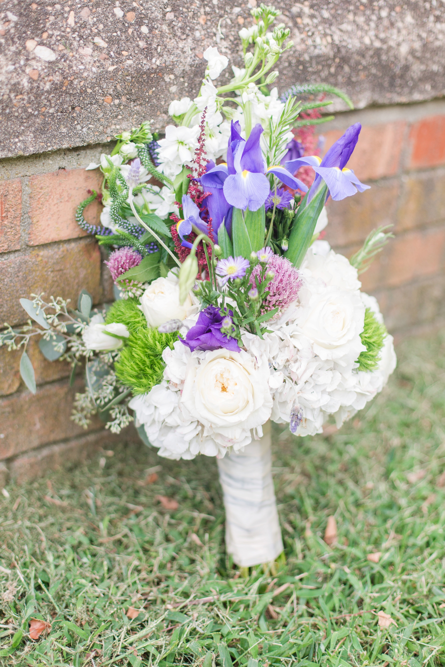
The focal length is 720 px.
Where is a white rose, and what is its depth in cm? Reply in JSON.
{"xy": [227, 395], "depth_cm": 59.2}
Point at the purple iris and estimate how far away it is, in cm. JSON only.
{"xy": [246, 171], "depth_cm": 60.7}
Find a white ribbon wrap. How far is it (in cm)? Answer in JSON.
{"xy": [250, 504], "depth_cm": 74.0}
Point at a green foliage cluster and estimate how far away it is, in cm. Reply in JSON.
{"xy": [139, 347], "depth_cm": 64.4}
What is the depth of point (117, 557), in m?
0.751
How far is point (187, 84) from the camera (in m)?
0.726
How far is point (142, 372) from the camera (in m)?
0.645
